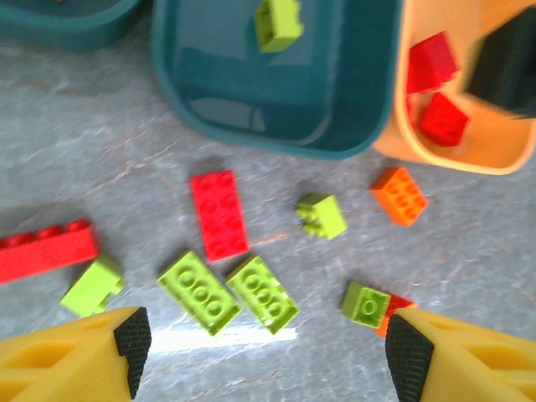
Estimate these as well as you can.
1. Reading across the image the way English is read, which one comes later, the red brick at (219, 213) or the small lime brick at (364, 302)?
The small lime brick
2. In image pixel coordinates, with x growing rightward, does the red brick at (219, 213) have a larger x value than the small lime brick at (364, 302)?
No
